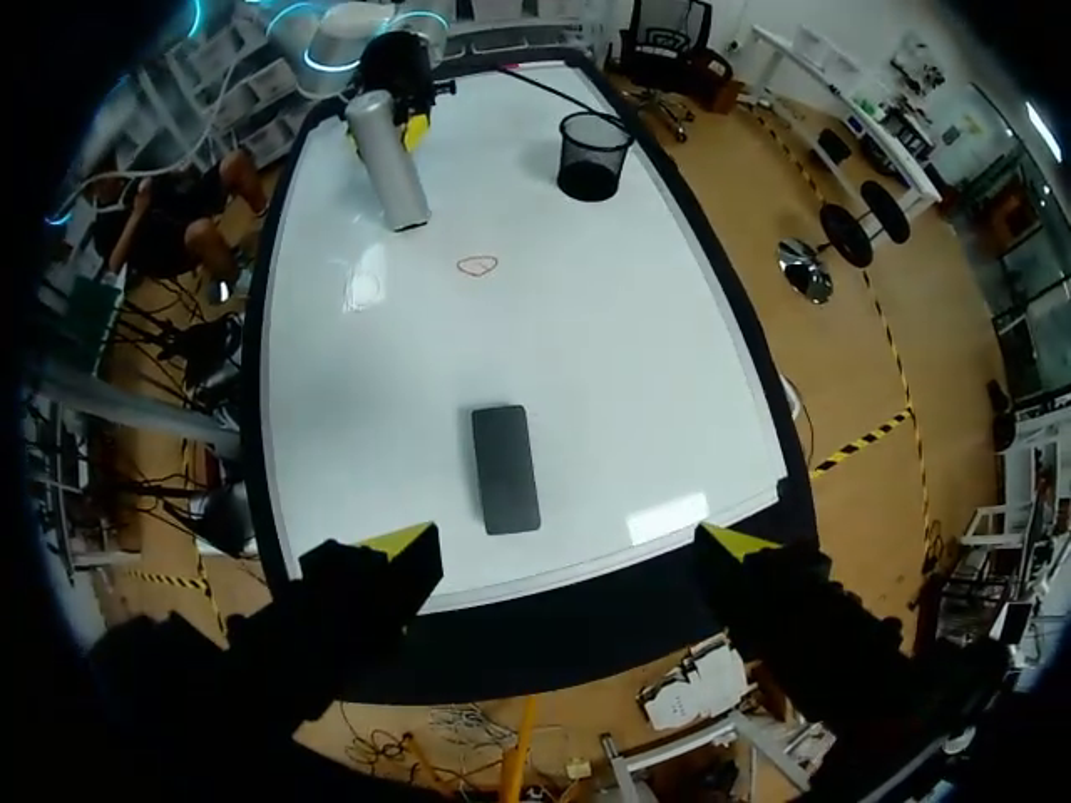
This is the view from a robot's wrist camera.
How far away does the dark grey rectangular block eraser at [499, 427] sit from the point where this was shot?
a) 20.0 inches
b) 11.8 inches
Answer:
b)
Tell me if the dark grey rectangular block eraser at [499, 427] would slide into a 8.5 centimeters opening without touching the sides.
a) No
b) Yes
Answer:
b)
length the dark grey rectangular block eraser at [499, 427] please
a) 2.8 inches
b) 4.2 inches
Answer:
b)
